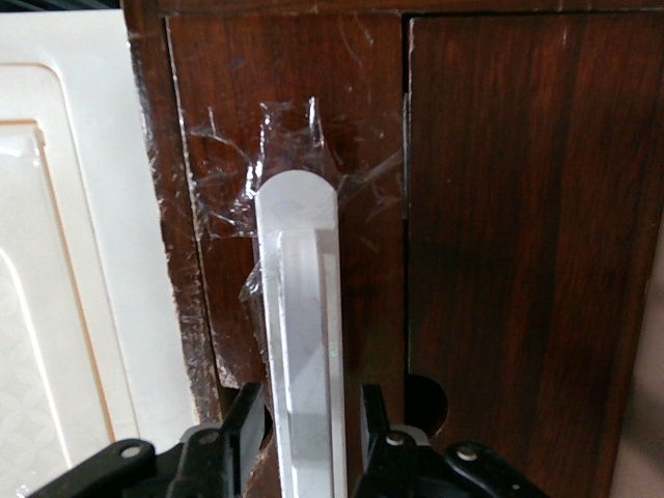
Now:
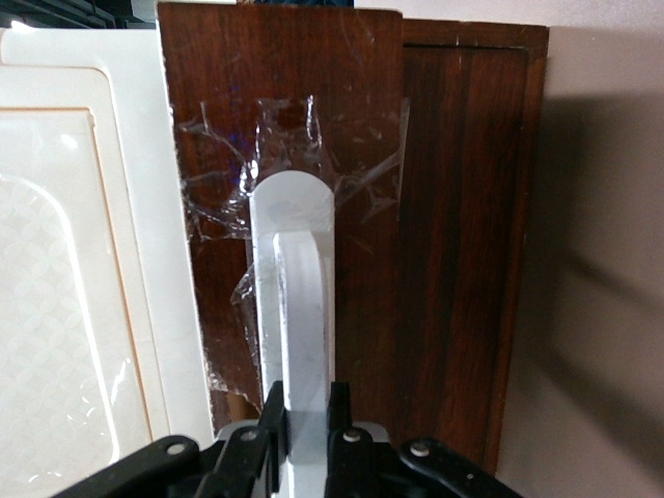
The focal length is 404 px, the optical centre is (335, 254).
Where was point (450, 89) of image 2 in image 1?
[548, 78]
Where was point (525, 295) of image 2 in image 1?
[648, 367]
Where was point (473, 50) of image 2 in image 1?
[586, 16]
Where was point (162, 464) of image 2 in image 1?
on the gripper
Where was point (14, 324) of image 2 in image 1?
out of view
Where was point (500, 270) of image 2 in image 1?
[611, 332]
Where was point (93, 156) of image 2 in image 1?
[46, 186]
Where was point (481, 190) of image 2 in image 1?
[589, 222]
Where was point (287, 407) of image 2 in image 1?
moved
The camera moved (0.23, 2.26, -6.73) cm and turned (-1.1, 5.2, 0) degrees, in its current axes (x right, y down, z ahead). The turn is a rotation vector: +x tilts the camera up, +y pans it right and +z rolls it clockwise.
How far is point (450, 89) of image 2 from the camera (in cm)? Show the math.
Match in image 1: (548, 78)
Lens distortion: small
Without the rotation = (548, 78) rotated by (1.1, -5.2, 0) degrees = (505, 76)
Parallax in x = 505 - 450 = 55 px
Pixels from centre = 505 - 335 = 170 px
Depth = (focal length × move right - pixels from centre × move ahead) / parallax = (404 × 0.23 - 170 × (-6.73)) / 55 = (92.92 - (-1144.1)) / 55 = 1237.02 / 55 = 22.5 cm
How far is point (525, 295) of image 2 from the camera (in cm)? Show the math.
Match in image 1: (648, 367)
Lens distortion: small
Without the rotation = (648, 367) rotated by (1.1, -5.2, 0) degrees = (592, 352)
Parallax in x = 592 - 525 = 67 px
Pixels from centre = 592 - 335 = 257 px
Depth = (focal length × move right - pixels from centre × move ahead) / parallax = (404 × 0.23 - 257 × (-6.73)) / 67 = (92.92 - (-1729.61)) / 67 = 1822.53 / 67 = 27.2 cm
